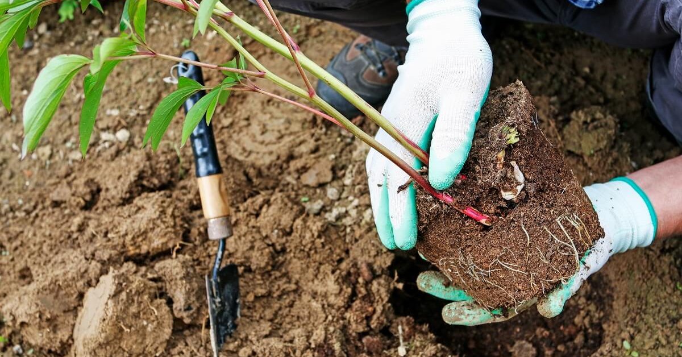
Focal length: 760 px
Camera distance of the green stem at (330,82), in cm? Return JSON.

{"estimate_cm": 53.9}

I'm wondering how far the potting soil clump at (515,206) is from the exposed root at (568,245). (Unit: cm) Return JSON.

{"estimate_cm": 5.0}

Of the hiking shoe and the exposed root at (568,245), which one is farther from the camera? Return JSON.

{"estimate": "hiking shoe"}

